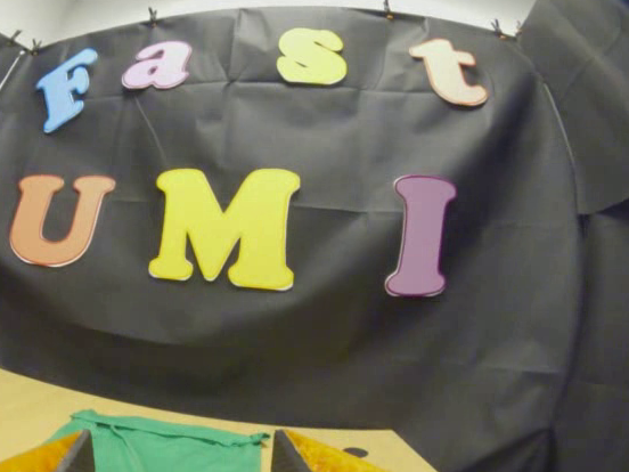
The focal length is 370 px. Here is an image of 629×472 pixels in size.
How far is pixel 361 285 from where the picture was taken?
790mm

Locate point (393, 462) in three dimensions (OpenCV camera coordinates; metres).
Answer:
(0.203, 0.481, 0.587)

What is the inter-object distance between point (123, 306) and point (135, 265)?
0.117 m

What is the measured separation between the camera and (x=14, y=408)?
457 millimetres

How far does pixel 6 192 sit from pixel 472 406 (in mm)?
1429

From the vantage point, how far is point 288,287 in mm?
784

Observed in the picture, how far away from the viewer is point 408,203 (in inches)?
31.74

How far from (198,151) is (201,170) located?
0.062 metres

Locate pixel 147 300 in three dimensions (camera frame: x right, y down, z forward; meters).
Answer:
(-0.381, 0.168, 0.765)

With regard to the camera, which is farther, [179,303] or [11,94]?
[11,94]

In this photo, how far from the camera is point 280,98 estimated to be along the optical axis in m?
0.909

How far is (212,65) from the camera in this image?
36.70 inches

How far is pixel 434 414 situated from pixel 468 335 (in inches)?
8.61

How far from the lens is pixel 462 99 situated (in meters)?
0.910

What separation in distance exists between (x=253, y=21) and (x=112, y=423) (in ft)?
4.276

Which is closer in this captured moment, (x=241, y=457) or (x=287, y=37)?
(x=241, y=457)

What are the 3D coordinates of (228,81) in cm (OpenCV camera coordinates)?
(-20.1, -49.2, 91.9)

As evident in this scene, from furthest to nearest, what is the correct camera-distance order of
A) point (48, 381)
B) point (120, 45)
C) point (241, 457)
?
point (120, 45), point (48, 381), point (241, 457)

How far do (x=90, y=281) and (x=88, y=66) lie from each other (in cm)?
86.1

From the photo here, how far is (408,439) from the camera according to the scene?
74.3cm

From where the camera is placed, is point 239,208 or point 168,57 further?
point 168,57

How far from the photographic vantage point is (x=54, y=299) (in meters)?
0.726

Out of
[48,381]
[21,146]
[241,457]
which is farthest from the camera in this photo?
[21,146]
